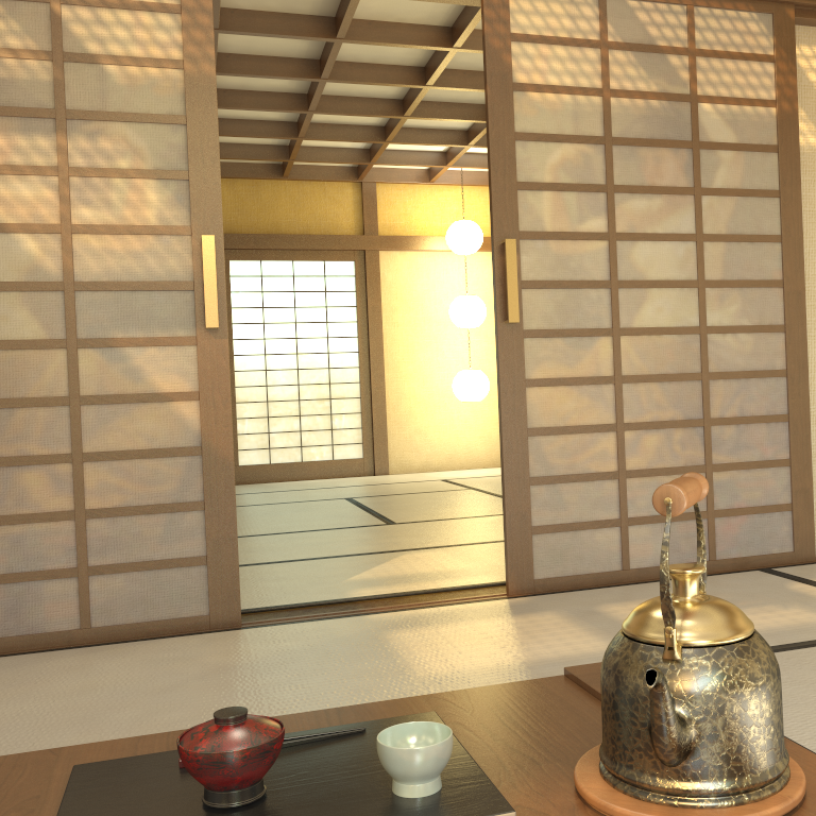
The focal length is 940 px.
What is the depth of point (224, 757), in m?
0.866
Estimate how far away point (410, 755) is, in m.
0.885
